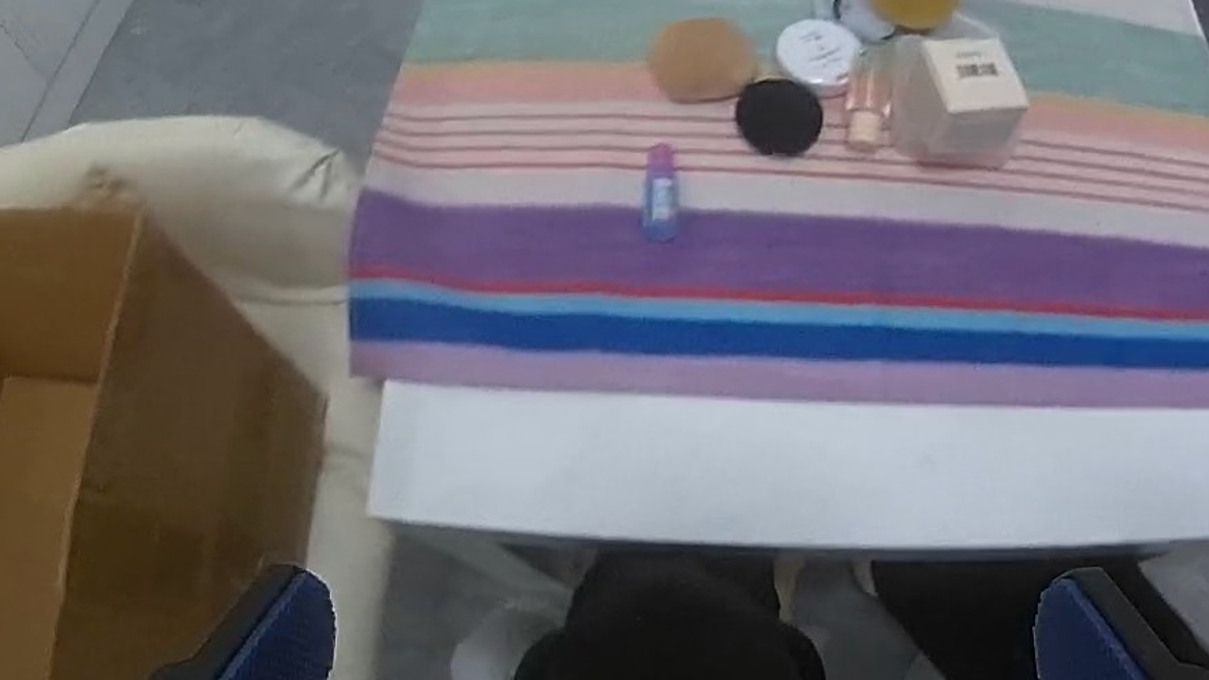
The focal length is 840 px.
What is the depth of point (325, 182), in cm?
44.0
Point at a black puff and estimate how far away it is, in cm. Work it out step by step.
Position in the image: (777, 115)
Edges: (734, 117), (824, 117)
Apparent span = 824 - 734 = 90 px
Physical span ≈ 5.5 cm
Distance = focal length · physical span / apparent span = 840 · 5.5 / 90 = 51.3 cm
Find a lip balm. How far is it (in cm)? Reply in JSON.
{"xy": [660, 193], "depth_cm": 45.9}
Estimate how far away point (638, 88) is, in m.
0.504
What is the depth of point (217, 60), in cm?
109.6
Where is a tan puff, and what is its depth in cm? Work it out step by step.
Position in the image: (700, 59)
Edges: (647, 65), (755, 56)
Apparent span = √((755 - 647)² + (65 - 56)²) = 108 px
Physical span ≈ 6.7 cm
Distance = focal length · physical span / apparent span = 840 · 6.7 / 108 = 52.1 cm
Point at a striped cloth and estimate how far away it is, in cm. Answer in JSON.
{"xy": [824, 286], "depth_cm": 45.4}
